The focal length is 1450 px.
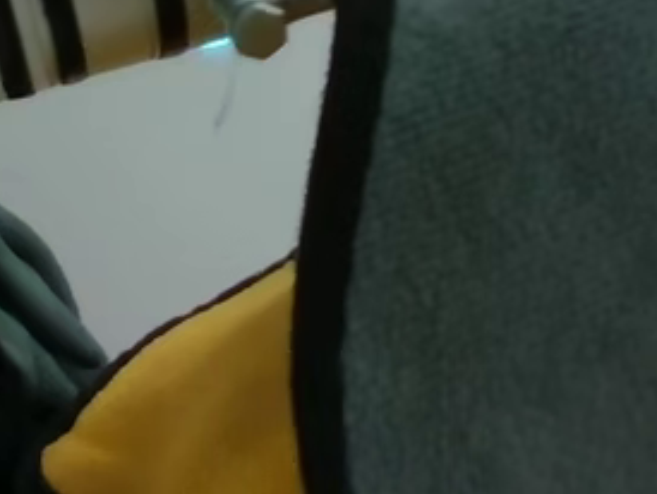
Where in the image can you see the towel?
(624,279)

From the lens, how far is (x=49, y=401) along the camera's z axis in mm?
580

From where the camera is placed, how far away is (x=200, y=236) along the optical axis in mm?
813

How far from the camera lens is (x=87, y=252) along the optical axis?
0.776 m

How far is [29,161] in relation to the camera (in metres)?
0.741

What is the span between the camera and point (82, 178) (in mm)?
761
